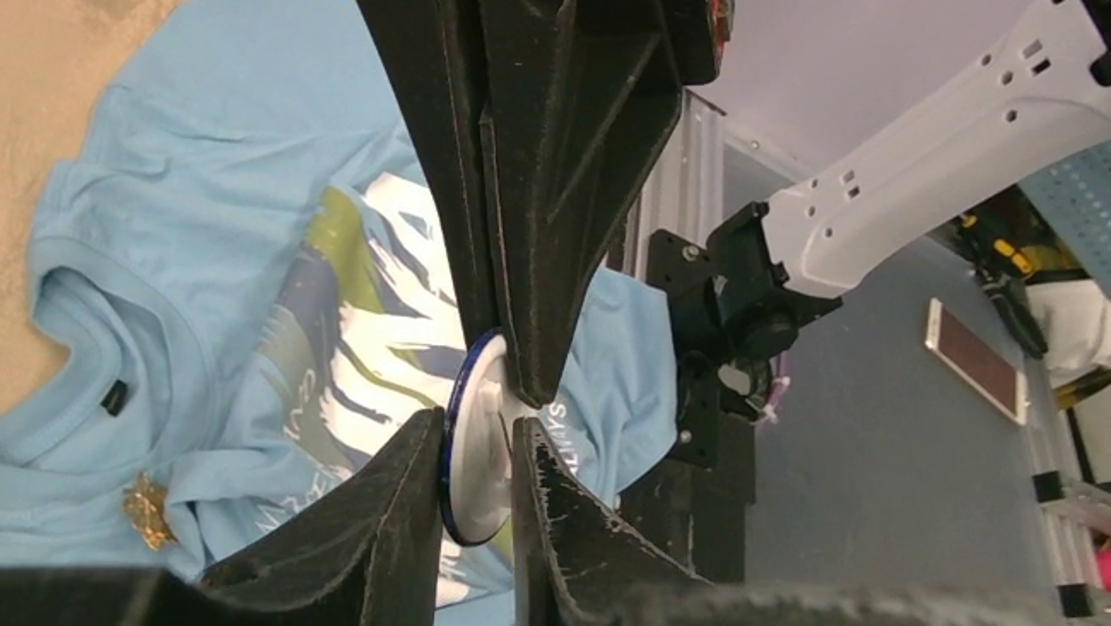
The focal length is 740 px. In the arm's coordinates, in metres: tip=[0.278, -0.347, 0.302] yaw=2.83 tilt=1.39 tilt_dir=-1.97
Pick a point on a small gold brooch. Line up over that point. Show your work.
Small gold brooch: pixel (146, 513)
Where the gripper would land: (247, 609)
Error right in the image ≈ -0.058 m
Error up in the image ≈ 0.035 m
Image right, in the arm's axes = (cos(yaw), sin(yaw)) = (cos(2.83), sin(2.83)) = (-0.952, 0.307)
Image up, in the arm's axes = (-sin(yaw), cos(yaw)) = (-0.307, -0.952)
Move = error right * image right + error up * image up = -0.058 * (-0.952, 0.307) + 0.035 * (-0.307, -0.952) = (0.044, -0.051) m
New position = tip + move = (0.278, -0.347) + (0.044, -0.051) = (0.322, -0.398) m
Length of the move = sqrt(0.044^2 + (-0.051)^2) = 0.067 m
Lined up already (within 0.02 m)? 0.067 >= 0.02, so no
